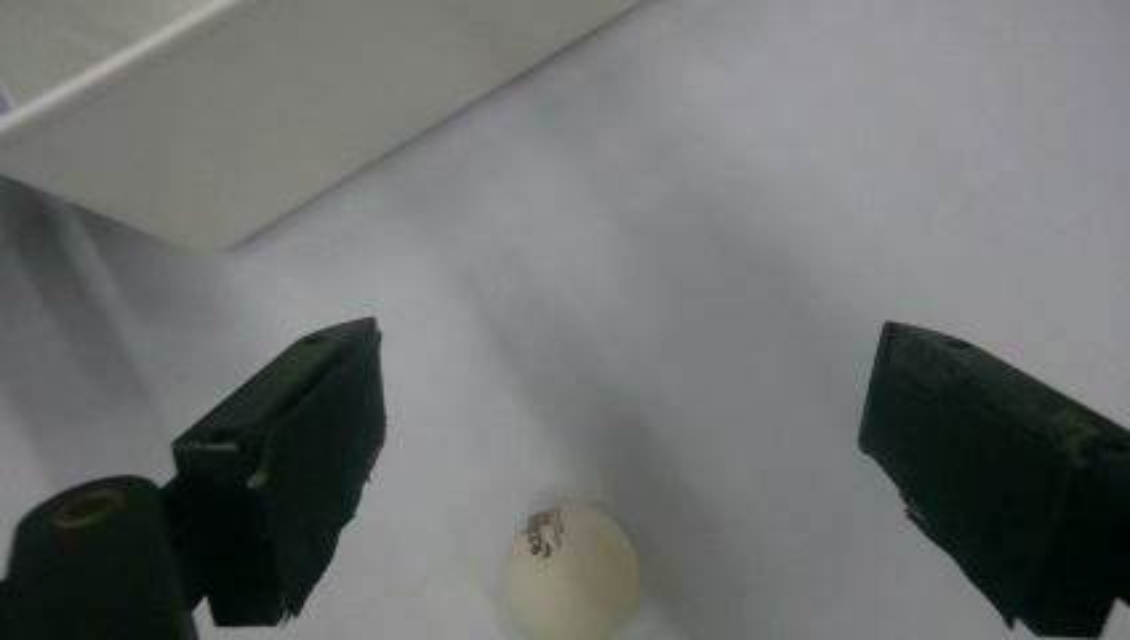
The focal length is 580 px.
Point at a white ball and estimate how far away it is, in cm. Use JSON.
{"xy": [571, 564], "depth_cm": 15.4}
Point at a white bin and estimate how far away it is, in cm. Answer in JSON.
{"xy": [198, 108], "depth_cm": 13.9}
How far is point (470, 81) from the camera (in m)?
0.199
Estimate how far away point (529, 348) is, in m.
0.204
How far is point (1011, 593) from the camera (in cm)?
7.0
